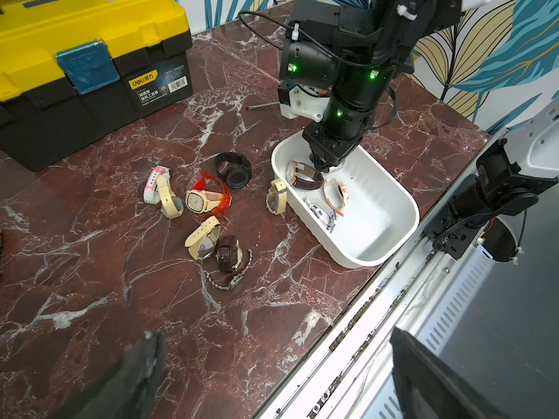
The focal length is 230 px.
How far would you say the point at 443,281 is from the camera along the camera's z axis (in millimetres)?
399

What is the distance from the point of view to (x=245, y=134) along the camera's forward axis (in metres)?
0.496

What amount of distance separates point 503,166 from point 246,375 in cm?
45.2

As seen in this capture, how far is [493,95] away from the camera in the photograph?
585 millimetres

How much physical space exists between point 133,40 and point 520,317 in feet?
2.446

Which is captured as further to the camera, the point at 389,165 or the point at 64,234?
the point at 389,165

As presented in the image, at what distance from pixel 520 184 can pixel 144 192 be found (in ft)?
1.826

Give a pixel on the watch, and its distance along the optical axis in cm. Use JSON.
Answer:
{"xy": [304, 177], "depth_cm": 46.0}

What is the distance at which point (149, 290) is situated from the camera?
1.126 feet

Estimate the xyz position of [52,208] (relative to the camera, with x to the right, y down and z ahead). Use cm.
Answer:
(-37.3, -0.1, 37.9)

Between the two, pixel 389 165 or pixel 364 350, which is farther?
pixel 389 165

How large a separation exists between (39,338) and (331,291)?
1.326ft

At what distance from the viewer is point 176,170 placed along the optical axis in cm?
43.8

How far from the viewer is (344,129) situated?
0.310 meters

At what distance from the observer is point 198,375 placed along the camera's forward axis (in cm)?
30.7

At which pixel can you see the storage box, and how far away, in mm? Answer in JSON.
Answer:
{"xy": [411, 217], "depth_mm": 387}

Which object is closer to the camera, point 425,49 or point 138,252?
point 138,252

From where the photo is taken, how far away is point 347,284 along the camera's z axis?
38.2cm

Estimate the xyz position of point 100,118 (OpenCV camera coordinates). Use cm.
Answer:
(-32.3, -15.4, 41.9)
